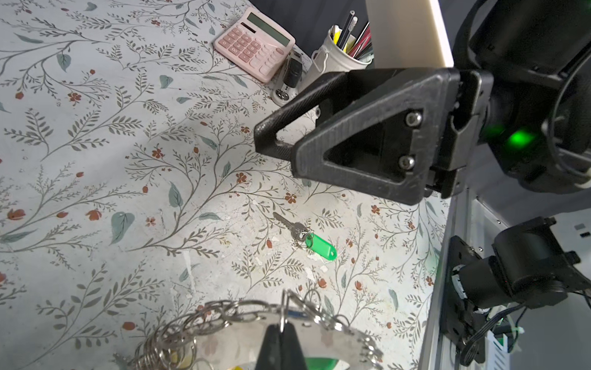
farther target (the table at column 34, row 163, the spot at column 105, row 353) = the table at column 34, row 163
the spot at column 460, row 369 range from camera = 0.344 m
camera-to-spot at column 282, row 69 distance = 0.540 m
the spot at column 220, row 143 depth value = 0.361 m
distance from the table at column 34, row 163 to the spot at column 282, row 69 = 0.433 m
estimated 3D distance, the spot at column 460, row 369 to the spot at column 99, row 118 = 0.546 m
depth reading for the spot at column 256, row 5 = 0.706 m
